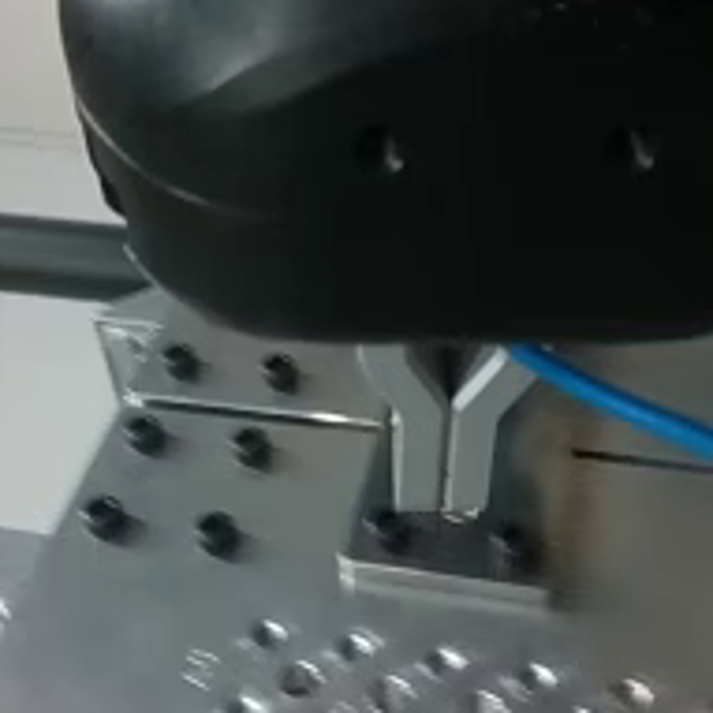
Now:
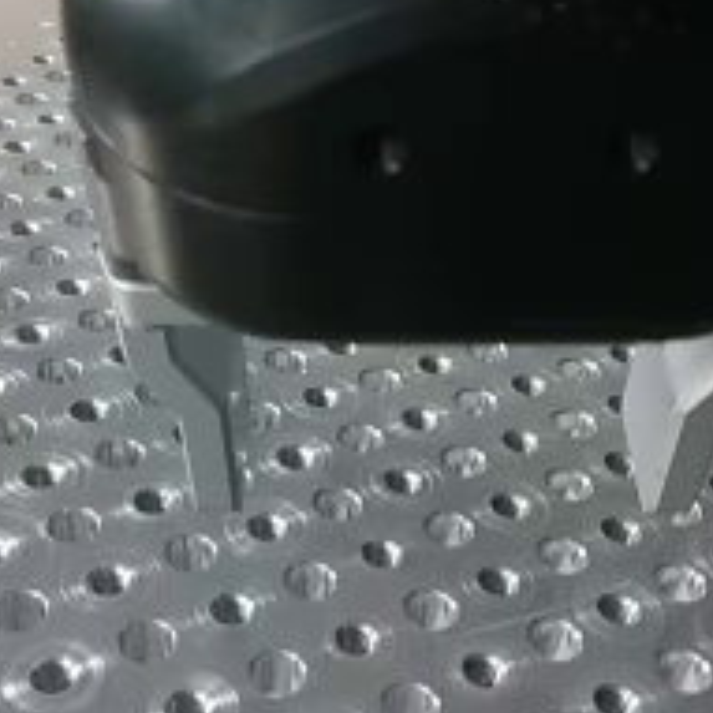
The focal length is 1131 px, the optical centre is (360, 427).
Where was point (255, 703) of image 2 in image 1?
out of view
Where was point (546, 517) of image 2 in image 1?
out of view
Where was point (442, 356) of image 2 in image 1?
out of view
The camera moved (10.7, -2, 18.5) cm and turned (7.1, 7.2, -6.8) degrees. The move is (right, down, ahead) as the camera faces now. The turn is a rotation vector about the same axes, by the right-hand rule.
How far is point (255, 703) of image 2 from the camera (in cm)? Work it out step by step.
Same point in image 1: out of view, so can't triangulate
Estimated depth ≈ 16.1 cm
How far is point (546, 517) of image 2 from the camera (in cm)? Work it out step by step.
Same point in image 1: out of view, so can't triangulate
Estimated depth ≈ 20.2 cm
